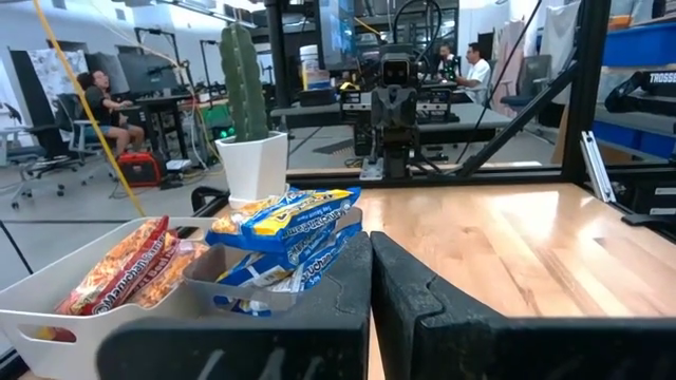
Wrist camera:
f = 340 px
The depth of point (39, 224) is 3.16 metres.
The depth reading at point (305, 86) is 1.39 metres.
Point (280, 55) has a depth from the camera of 1.15 metres.
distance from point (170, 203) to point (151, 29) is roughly 2.64 metres
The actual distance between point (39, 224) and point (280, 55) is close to 3.38 metres.
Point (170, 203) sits 3.47 metres from the camera.
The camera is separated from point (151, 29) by 4.51 metres.
